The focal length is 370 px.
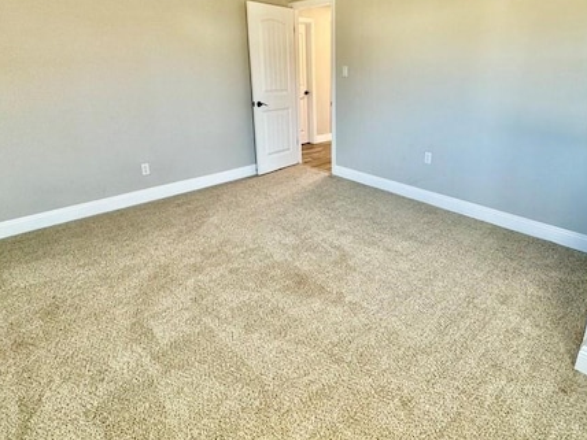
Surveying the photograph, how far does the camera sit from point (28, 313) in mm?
2380

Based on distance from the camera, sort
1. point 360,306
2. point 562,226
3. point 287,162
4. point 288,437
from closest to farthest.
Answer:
point 288,437 → point 360,306 → point 562,226 → point 287,162

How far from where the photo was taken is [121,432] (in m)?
1.63

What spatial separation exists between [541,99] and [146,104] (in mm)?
3547

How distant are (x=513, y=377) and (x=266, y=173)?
3562 mm

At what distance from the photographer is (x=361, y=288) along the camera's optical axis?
2376mm

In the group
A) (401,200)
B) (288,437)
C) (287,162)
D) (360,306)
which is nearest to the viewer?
(288,437)

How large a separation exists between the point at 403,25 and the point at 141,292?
3.17 metres

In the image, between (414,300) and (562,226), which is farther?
(562,226)

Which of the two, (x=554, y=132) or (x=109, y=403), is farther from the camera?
(x=554, y=132)

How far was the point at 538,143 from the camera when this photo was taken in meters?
2.67

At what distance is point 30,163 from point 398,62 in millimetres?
3397

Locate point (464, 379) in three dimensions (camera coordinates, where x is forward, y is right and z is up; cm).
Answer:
(169, 79, -72)

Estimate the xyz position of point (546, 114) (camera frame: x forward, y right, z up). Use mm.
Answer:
(2549, 1967, 820)

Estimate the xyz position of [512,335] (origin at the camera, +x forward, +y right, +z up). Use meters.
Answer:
(1.90, 1.17, -0.60)

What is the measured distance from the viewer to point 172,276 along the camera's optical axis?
265cm

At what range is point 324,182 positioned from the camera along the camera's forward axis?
4332 millimetres

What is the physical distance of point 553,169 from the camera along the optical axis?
263cm

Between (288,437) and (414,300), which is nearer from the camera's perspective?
(288,437)

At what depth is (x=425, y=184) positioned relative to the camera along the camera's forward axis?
3.62 metres

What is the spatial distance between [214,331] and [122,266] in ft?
3.49

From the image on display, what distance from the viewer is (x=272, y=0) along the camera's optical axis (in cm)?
418

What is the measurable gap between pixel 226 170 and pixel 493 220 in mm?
2961
